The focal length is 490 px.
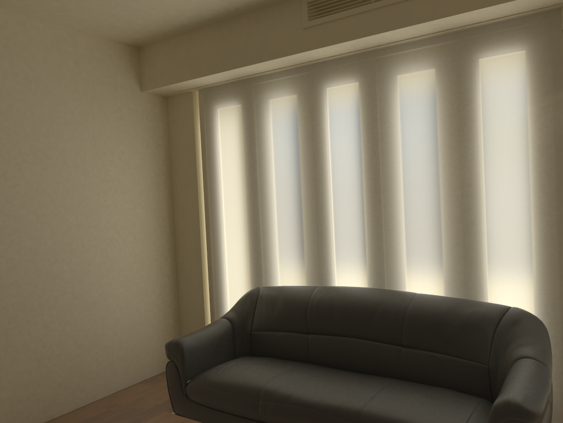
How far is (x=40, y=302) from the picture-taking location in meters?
3.62

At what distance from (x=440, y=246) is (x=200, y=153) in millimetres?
2367

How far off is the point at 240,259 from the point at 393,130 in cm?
173

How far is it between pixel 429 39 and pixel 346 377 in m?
2.25

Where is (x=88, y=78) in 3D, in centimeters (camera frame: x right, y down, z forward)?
(-159, -109, 400)

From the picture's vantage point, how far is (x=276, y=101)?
396cm

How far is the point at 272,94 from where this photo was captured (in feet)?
13.0

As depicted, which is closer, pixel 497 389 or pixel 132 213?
pixel 497 389

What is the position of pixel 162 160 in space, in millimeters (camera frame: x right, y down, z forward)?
(-1132, -489, 4636)

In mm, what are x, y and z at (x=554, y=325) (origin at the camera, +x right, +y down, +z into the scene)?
(1635, 683, 2920)

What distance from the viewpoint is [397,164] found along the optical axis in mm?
3414

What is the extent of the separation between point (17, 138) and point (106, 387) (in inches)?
83.3

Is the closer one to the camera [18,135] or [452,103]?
[452,103]

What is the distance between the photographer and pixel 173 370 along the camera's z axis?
10.9 feet

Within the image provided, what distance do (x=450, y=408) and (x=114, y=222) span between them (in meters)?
2.98

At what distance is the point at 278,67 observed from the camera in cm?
384

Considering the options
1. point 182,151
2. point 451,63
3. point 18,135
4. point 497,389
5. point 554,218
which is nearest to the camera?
point 497,389

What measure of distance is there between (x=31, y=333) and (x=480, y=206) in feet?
10.7

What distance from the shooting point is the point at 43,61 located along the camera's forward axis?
3.69 meters

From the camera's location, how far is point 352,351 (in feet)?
10.5

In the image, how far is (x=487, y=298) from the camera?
313 centimetres

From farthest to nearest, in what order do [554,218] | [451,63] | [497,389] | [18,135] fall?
[18,135] > [451,63] > [554,218] > [497,389]
